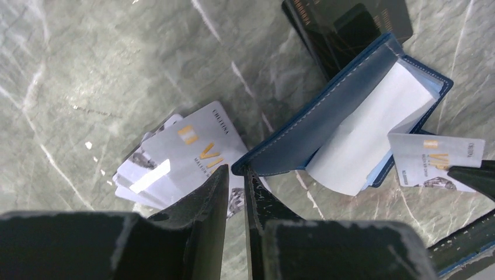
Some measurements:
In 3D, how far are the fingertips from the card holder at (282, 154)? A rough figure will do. ~3 cm
